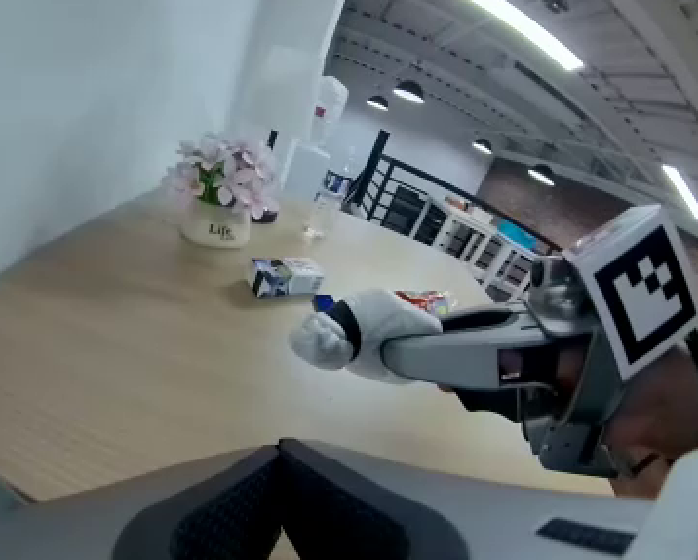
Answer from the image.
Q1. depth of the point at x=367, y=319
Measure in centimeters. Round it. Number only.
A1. 19

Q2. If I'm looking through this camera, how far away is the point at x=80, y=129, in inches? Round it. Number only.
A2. 12

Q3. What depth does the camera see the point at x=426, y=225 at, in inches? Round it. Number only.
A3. 149

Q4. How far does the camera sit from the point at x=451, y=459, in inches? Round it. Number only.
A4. 12

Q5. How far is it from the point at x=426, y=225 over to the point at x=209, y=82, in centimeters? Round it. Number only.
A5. 335

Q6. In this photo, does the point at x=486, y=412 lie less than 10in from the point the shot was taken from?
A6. no

